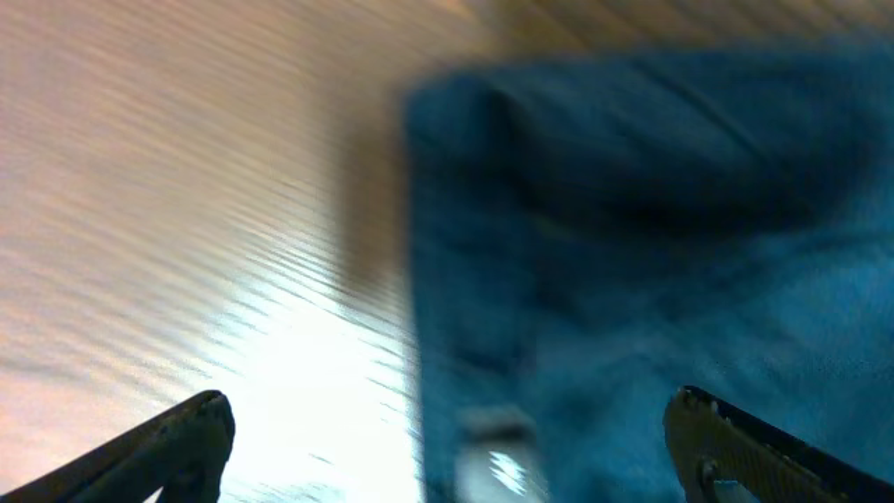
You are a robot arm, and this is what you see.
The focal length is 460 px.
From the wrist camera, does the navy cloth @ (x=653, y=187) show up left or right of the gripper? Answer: right
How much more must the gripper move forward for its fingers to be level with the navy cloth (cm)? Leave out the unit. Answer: 10.0
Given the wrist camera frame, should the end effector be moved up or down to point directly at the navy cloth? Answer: up
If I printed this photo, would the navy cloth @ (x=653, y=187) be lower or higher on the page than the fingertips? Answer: higher
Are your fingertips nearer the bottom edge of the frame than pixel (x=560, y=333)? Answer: yes
